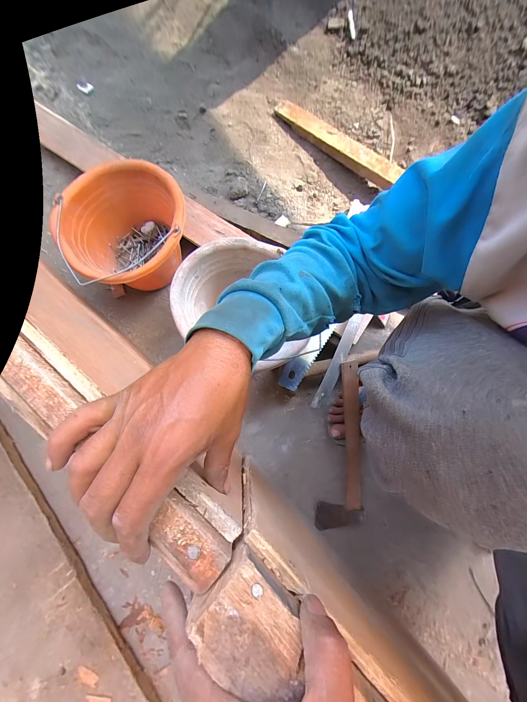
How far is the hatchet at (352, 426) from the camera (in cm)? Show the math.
Edges: (342, 363), (341, 528)
Real span ~ 34.1 cm
Span in pixels = sqrt((342 - 341)**2 + (528 - 363)**2) = 165 px
Focal length ~ 280 px
Distance from the camera = focal length * real span / span in pixels = 280 * 34.1 / 165 = 57.9 cm
